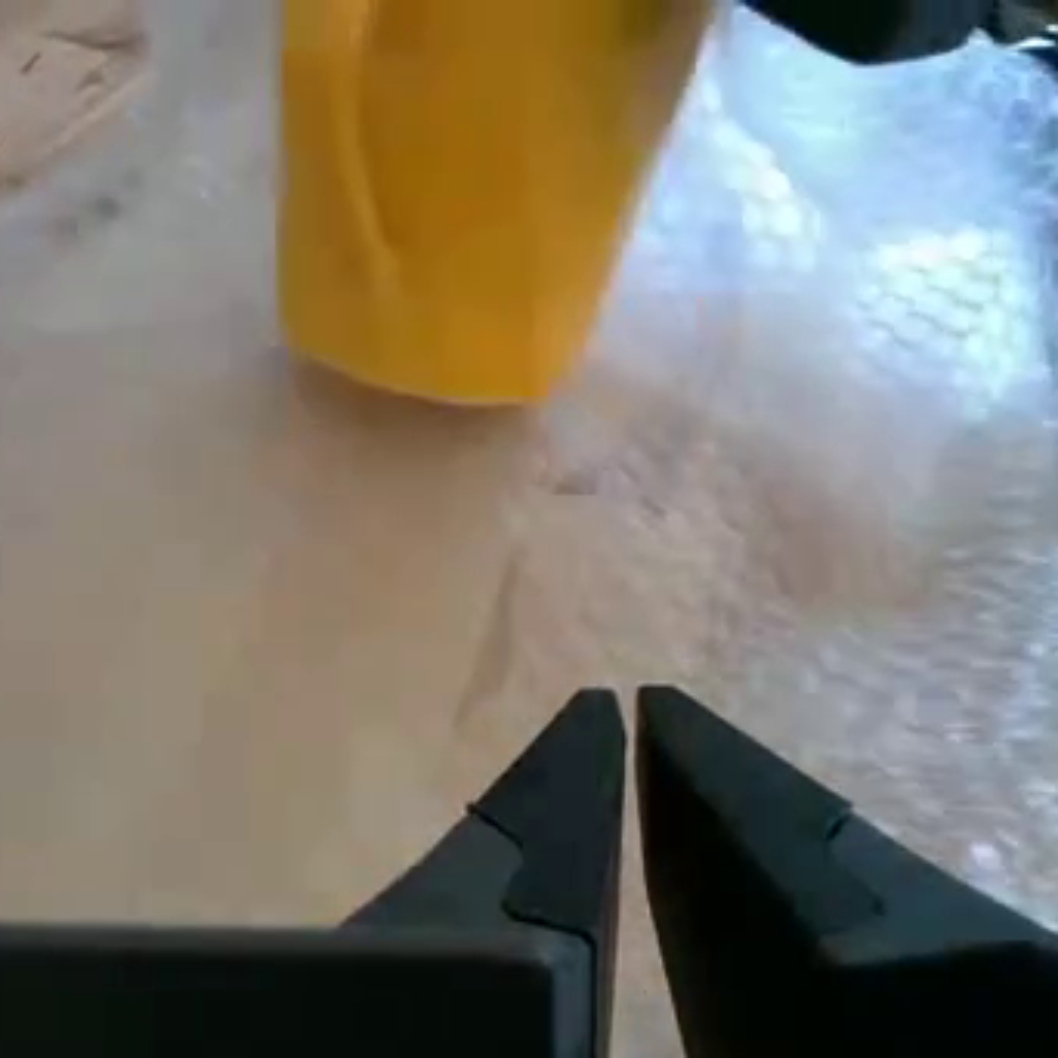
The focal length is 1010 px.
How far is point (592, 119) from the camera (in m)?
0.199
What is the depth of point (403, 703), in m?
0.191
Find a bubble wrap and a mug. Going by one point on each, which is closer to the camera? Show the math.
Bubble wrap: at (917, 558), depth ≈ 23.9 cm
Mug: at (450, 187), depth ≈ 20.1 cm
Depths: 20.1 < 23.9
Closer to the camera: mug
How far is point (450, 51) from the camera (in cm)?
18.5
